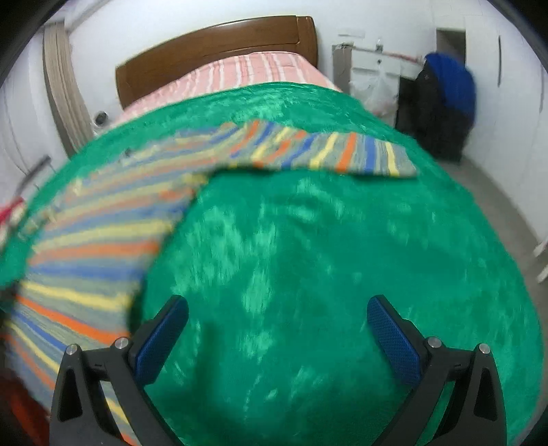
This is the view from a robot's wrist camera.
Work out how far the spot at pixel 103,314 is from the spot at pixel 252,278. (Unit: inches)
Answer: Approx. 5.0 inches.
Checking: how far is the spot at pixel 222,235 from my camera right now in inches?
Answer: Approx. 6.9 inches.
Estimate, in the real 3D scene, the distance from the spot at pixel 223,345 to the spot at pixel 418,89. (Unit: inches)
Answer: Approx. 73.4 inches.
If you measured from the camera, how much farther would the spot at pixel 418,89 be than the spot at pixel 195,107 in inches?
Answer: Approx. 16.6 inches.
